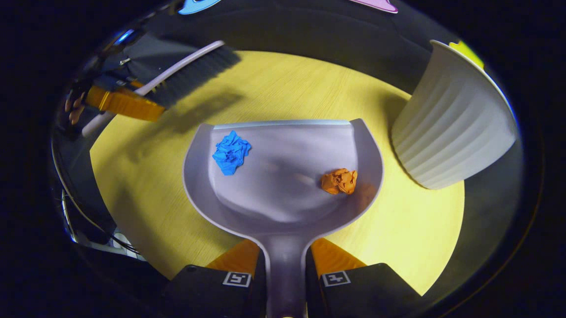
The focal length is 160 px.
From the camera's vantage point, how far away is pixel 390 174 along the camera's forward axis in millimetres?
175

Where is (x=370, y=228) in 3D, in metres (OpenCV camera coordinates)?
(0.099, 0.089, 0.144)

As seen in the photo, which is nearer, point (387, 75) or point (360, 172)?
point (360, 172)

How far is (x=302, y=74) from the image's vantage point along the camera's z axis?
0.294 meters

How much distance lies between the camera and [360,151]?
0.530 ft

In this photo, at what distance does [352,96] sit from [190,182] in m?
0.295

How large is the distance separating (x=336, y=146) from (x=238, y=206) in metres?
0.129

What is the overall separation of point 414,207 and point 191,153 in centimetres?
28.4

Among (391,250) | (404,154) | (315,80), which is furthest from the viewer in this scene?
(315,80)

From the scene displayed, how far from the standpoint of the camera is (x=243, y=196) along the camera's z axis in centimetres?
15.8

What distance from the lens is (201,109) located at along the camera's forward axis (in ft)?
0.814

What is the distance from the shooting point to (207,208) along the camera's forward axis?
0.408ft

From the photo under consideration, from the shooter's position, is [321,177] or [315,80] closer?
[321,177]

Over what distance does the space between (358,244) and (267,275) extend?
0.118m

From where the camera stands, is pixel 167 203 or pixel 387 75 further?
pixel 387 75

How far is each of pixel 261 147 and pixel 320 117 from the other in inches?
4.26

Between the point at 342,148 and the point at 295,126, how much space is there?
0.197 ft

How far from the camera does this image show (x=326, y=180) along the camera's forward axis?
6.16 inches

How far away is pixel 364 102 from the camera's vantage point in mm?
246

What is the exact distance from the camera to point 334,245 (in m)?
0.102

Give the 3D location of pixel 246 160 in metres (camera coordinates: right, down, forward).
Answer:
(-0.041, 0.001, 0.175)

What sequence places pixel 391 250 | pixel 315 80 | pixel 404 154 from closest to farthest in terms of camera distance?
pixel 391 250
pixel 404 154
pixel 315 80

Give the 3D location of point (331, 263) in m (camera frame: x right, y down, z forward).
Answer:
(0.031, 0.076, 0.077)
